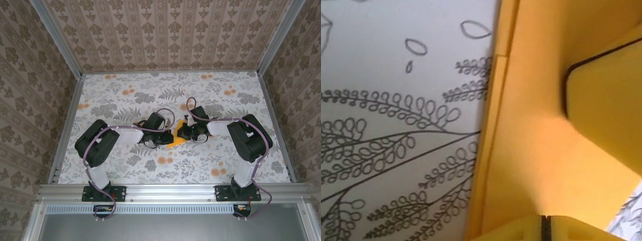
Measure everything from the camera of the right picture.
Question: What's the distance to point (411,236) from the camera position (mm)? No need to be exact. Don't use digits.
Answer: Eighty-two millimetres

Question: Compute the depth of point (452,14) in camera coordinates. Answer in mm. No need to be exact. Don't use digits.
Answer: Seventy-six millimetres

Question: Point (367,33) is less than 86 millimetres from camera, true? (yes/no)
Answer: Yes

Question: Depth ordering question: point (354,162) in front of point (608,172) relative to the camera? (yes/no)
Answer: Yes

